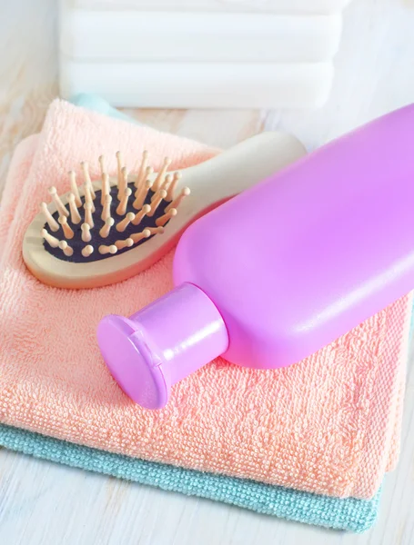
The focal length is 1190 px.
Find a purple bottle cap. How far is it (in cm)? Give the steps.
Location: (162, 343)
Edges: (112, 375), (217, 309)
Size in the image = √((217 - 112)² + (375 - 309)²) = 124 px
Actual size ≈ 5.3 cm
Distance from the camera = focal length × actual size / size in the image = 1190 × 5.3 / 124 = 50.9 cm
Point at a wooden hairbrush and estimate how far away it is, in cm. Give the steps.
Location: (140, 212)
Edges: (25, 263), (298, 143)
Size in the image = √((298 - 25)² + (263 - 143)²) = 298 px
Actual size ≈ 14.1 cm
Distance from the camera = focal length × actual size / size in the image = 1190 × 14.1 / 298 = 56.3 cm
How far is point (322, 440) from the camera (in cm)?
52.5
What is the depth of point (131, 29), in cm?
59.9
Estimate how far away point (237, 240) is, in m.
0.522
